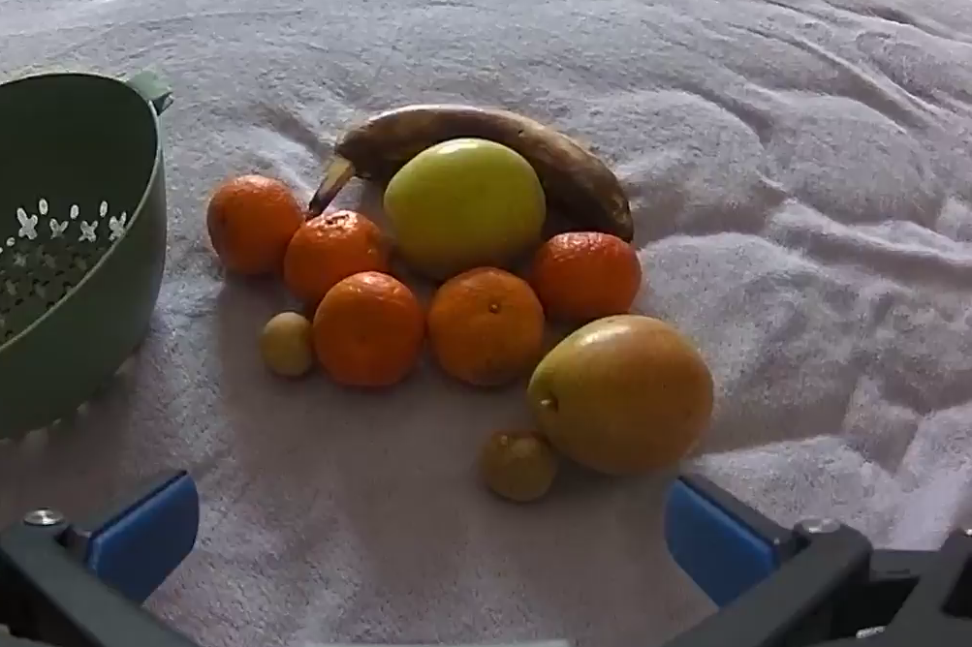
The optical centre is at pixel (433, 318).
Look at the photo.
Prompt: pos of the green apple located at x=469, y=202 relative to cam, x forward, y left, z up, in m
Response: 0.308, -0.015, 0.044

